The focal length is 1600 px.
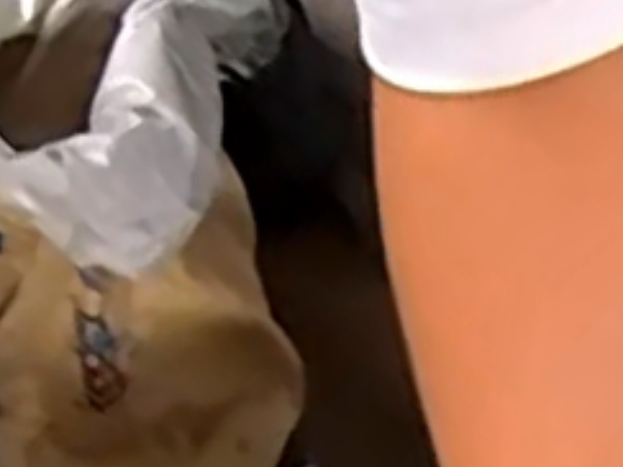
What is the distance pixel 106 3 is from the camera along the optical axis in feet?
3.735

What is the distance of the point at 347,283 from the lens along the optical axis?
136.6 cm

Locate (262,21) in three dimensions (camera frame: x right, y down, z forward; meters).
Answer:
(-0.046, -0.192, 1.479)

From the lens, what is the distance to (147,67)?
36.00 inches

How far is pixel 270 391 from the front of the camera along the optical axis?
3.838ft

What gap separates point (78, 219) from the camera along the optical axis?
0.828m

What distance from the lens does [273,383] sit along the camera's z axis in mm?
1176

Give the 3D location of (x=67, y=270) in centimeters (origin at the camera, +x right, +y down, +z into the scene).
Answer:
(-14.6, 2.2, 95.6)

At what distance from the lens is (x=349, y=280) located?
53.82 inches

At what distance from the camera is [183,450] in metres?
1.138

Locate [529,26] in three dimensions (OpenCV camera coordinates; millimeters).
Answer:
(42, -40, 320)

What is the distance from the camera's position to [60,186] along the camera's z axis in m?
0.824
